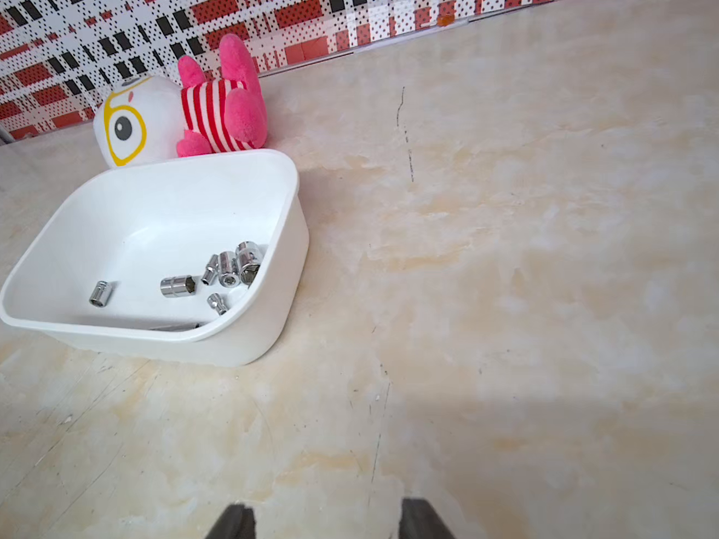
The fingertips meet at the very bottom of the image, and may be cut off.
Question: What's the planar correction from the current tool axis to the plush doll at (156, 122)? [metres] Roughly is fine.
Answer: It's 0.17 m left and 0.09 m up in the gripper's frame.

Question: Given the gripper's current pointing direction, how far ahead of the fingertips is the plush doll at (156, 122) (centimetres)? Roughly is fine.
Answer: Estimated 36 cm.

